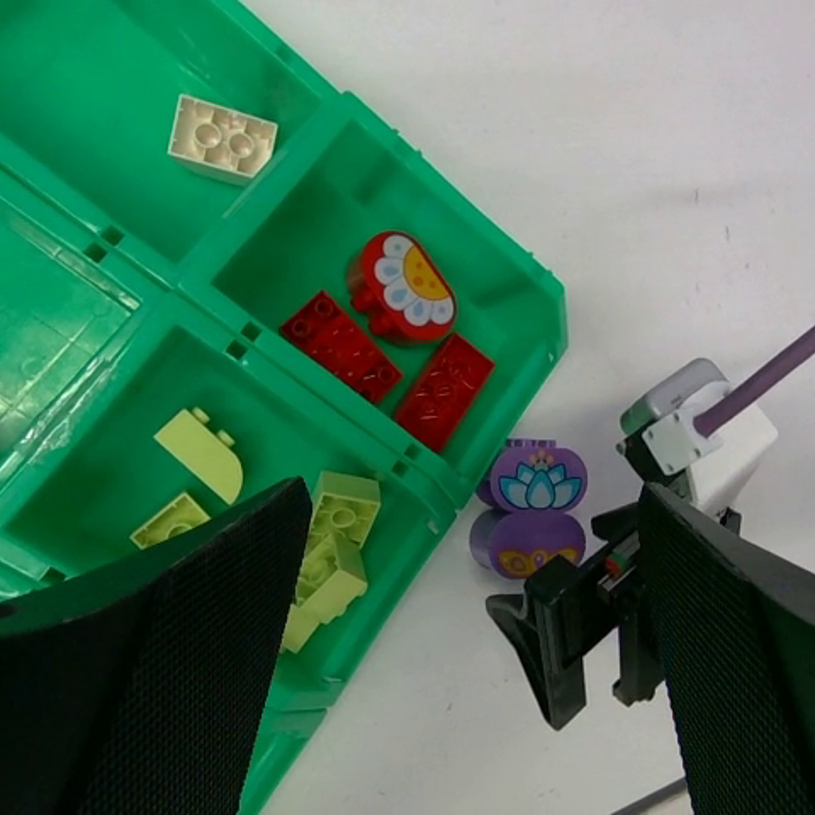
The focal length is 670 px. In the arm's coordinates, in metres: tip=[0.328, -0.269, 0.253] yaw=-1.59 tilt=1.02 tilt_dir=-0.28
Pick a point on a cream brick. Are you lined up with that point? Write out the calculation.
Cream brick: pixel (221, 138)
Where the gripper would land if lowered straight down: (327, 476)
Gap right in the picture ~ -0.060 m
Gap up in the picture ~ 0.175 m
Picture right, in the arm's axes = (cos(yaw), sin(yaw)) = (cos(-1.59), sin(-1.59)) = (-0.019, -1.000)
Picture up, in the arm's axes = (-sin(yaw), cos(yaw)) = (1.000, -0.019)
Move = gap right * picture right + gap up * picture up = -0.060 * (-0.019, -1.000) + 0.175 * (1.000, -0.019) = (0.176, 0.057) m
Target = tip + move = (0.328, -0.269) + (0.176, 0.057) = (0.504, -0.212) m
Length of the move = sqrt(0.176**2 + 0.057**2) = 0.185 m
Lined up (within 0.02 m)? 0.185 >= 0.02, so no
